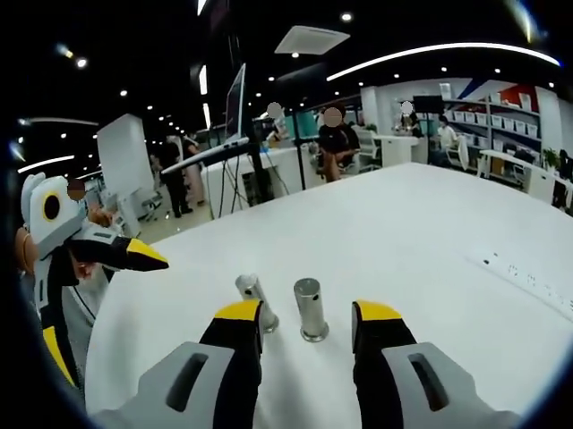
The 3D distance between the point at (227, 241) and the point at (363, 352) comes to thirty-two centimetres.
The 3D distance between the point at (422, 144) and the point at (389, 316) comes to three hundred ninety-three centimetres.
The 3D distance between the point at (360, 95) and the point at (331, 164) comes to four hundred sixty-seven centimetres.
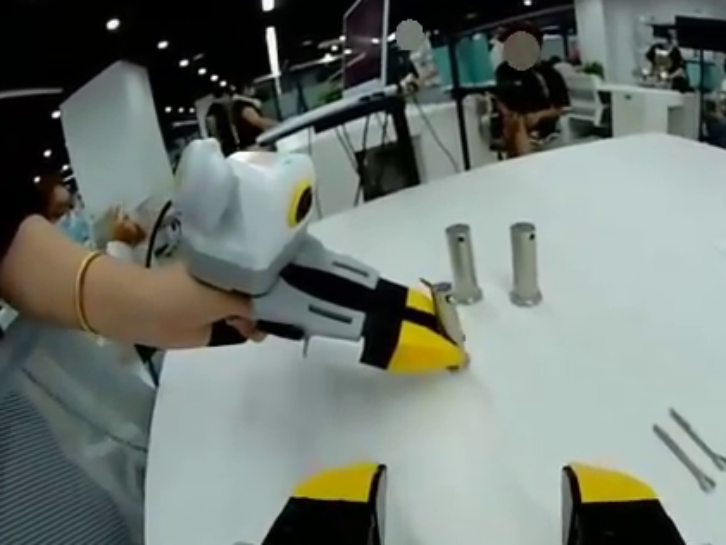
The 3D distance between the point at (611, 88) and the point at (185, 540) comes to three hundred eighty-six centimetres.
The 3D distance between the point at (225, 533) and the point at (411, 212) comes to forty-five centimetres.
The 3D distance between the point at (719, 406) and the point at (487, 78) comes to one hundred eighty-four centimetres.
